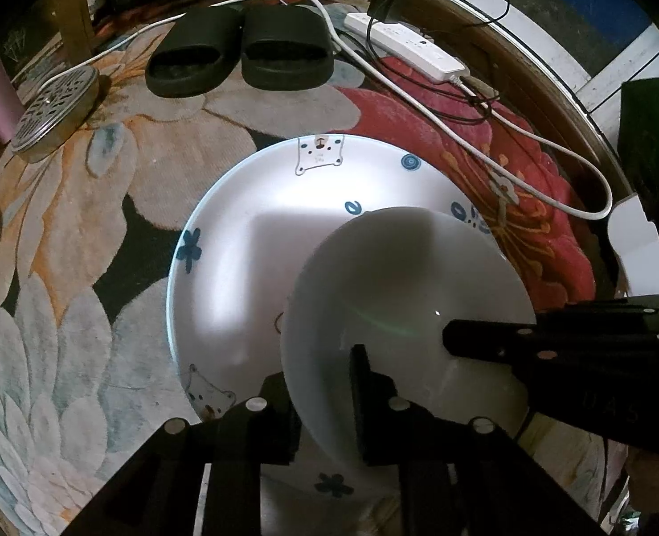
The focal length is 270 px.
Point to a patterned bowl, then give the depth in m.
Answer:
(245, 253), 0.128 m

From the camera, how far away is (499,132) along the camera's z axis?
0.952 ft

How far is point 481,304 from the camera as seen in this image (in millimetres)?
123

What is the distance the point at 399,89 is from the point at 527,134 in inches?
7.46

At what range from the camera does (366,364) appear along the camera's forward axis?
9.7 cm

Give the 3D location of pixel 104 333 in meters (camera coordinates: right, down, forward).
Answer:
(-0.151, 0.041, 0.135)

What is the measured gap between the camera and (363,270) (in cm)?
12.0

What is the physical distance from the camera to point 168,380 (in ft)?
0.452

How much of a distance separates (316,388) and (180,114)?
249mm

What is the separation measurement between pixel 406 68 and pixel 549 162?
270 millimetres

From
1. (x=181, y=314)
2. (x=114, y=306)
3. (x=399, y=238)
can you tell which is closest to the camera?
(x=181, y=314)

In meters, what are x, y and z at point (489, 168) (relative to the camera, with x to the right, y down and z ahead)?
(0.178, -0.114, 0.256)

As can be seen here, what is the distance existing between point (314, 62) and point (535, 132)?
1.262 feet

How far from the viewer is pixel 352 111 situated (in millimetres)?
233

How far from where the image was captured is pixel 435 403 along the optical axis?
118 millimetres

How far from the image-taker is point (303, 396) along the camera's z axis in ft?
0.258

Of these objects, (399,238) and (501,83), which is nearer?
(399,238)

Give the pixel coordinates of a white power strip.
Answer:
(406, 48)

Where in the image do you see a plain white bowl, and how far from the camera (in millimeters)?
(401, 276), 127 millimeters

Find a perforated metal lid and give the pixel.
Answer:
(53, 111)

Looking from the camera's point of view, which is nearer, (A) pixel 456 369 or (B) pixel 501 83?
(A) pixel 456 369
